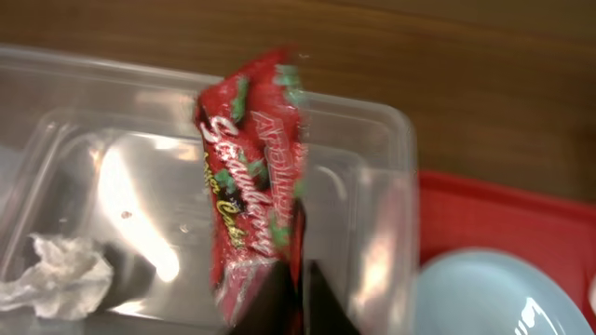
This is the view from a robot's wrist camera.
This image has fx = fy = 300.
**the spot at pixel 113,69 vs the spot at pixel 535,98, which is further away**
the spot at pixel 535,98

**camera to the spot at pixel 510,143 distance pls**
335 mm

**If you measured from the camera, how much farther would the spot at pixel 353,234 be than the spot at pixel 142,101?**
41 mm

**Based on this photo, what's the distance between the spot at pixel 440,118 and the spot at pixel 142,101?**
299 mm

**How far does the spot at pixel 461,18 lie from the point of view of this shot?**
380 mm

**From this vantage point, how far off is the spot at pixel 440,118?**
337 mm

